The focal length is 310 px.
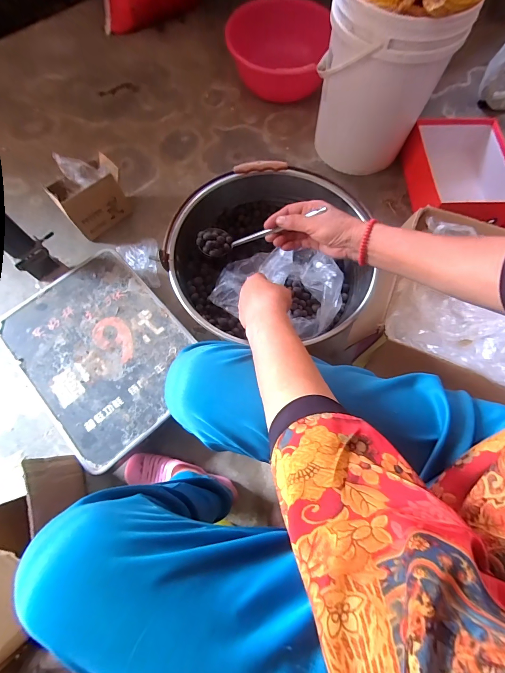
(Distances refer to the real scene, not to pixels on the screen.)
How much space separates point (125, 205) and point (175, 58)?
2.062 ft

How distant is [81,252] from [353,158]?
31.56 inches

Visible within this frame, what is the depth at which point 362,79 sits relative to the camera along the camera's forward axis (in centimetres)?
68.7

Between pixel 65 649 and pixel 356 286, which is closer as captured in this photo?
pixel 65 649

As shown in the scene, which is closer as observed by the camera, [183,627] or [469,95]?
[183,627]

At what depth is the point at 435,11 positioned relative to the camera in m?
0.55

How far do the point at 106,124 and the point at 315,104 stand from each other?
0.66 metres

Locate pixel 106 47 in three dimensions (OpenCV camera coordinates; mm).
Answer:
(-510, -1010, 1090)

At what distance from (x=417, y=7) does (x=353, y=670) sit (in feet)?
2.98

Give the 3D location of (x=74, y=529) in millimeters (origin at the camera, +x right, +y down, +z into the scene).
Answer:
(-147, 160, 257)

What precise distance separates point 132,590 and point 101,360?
488 millimetres

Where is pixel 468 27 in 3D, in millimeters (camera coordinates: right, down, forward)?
(425, -610, 615)

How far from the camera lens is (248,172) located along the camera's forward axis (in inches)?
20.54

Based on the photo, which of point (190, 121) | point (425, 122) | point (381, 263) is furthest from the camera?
point (190, 121)

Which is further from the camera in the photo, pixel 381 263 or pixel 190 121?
pixel 190 121

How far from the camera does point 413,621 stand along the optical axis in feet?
0.36

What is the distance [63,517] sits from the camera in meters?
0.27

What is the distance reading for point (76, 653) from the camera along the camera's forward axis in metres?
0.22

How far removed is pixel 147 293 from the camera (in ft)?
2.27

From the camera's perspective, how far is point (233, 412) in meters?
0.31

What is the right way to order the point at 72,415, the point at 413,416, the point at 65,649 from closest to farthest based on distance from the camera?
1. the point at 65,649
2. the point at 413,416
3. the point at 72,415

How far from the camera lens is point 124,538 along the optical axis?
0.26 m

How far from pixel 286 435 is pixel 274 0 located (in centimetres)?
131.9
